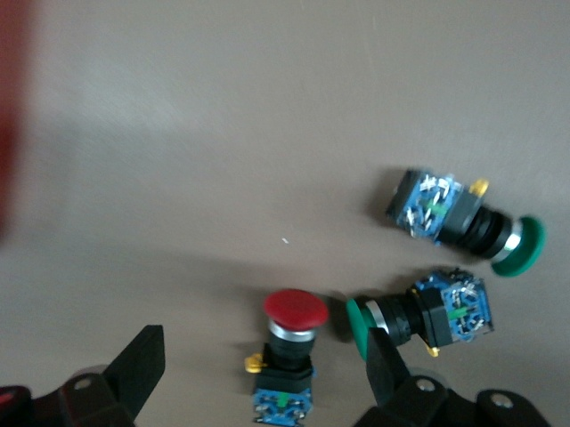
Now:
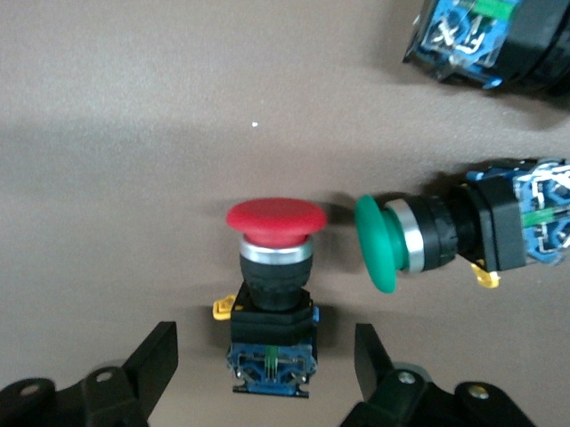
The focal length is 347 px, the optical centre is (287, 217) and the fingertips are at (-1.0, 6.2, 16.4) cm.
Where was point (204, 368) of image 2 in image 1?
[233, 404]
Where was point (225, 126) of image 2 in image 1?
[264, 239]
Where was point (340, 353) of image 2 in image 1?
[326, 398]
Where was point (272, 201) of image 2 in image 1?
[292, 296]
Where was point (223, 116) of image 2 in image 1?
[263, 233]
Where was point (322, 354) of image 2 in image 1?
[316, 400]
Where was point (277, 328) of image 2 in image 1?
[288, 381]
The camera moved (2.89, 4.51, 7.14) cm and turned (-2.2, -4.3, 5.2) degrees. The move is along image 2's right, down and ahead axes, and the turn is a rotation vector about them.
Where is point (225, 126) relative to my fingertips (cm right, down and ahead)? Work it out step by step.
In image 1: (264, 239)
Lens distortion: small
Corrected for the turn = (264, 239) rotated by (2.2, 4.3, -5.2) degrees = (292, 226)
Disparity in y = 226 - 126 = 100 px
Pixels from centre = 226 - 217 = 9 px
Depth = (focal length × move down - pixels from centre × move ahead) / disparity = (347 × 4.51 - 9 × 7.14) / 100 = (1564.97 - 64.26) / 100 = 1500.71 / 100 = 15.0 cm
Right of the camera = (x - centre x) × depth / focal length = (225 - 287) × 15.0 / 347 = -2.7 cm
Down from the camera = (y - centre y) × depth / focal length = (126 - 217) × 15.0 / 347 = -3.9 cm
Offset = (right, down, depth) - fingertips = (-2.7, -3.9, 15.0) - (-1.0, 6.2, 16.4) = (-1.7, -10.1, -1.4) cm
Would the fingertips close on that exact spot? no
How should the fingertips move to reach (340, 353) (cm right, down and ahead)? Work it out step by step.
In image 1: (326, 398)
Lens distortion: small
Corrected for the turn = (326, 398) rotated by (2.2, 4.3, -5.2) degrees = (367, 378)
Disparity in x = 367 - 340 = 27 px
Pixels from centre = 367 - 287 = 80 px
Depth = (focal length × move right - pixels from centre × move ahead) / disparity = (347 × 2.89 - 80 × 7.14) / 27 = (1002.83 - 571.2) / 27 = 431.63 / 27 = 16.0 cm
Right of the camera = (x - centre x) × depth / focal length = (340 - 287) × 16.0 / 347 = 2.4 cm
Down from the camera = (y - centre y) × depth / focal length = (353 - 217) × 16.0 / 347 = 6.3 cm
Offset = (right, down, depth) - fingertips = (2.4, 6.3, 16.0) - (-1.0, 6.2, 16.4) = (3.4, 0.1, -0.4) cm
Would the fingertips close on that exact spot? maybe
